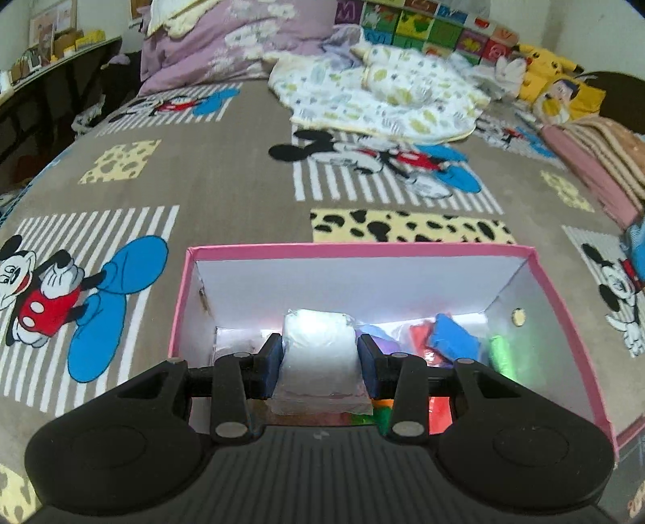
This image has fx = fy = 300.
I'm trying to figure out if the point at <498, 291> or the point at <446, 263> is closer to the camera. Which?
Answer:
the point at <446, 263>
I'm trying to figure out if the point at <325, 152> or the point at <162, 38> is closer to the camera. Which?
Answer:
the point at <325, 152>
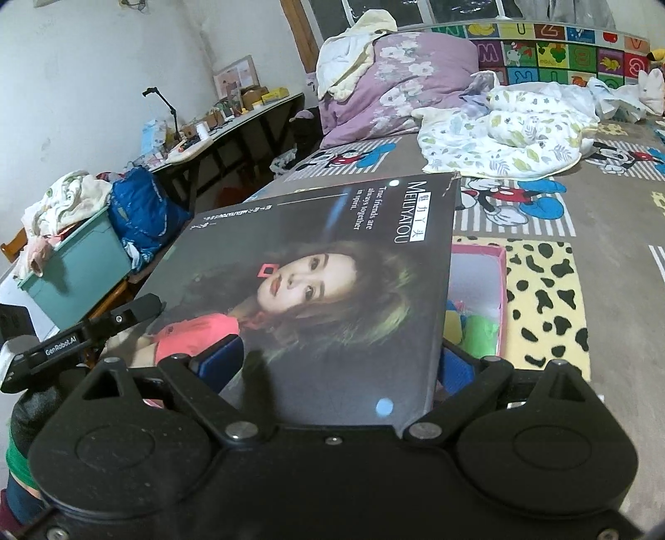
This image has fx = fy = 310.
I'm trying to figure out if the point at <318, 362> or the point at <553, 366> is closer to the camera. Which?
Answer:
the point at <553, 366>
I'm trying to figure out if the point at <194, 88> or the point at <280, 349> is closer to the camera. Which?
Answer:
the point at <280, 349>
